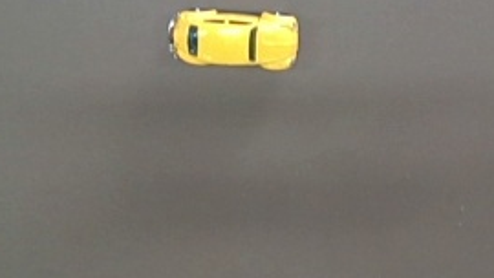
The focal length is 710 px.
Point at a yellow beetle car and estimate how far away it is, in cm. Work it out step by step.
Pixel: (227, 39)
Opposite edges: (170, 35), (296, 43)
Span in the image = √((296 − 170)² + (43 − 35)²) = 126 px
Real span ≈ 10.7 cm
Distance = focal length × real span ÷ span in the image = 710 × 10.7 ÷ 126 = 60.3 cm
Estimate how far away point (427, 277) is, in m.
0.676
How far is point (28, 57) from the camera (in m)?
0.616
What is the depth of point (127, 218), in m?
0.656
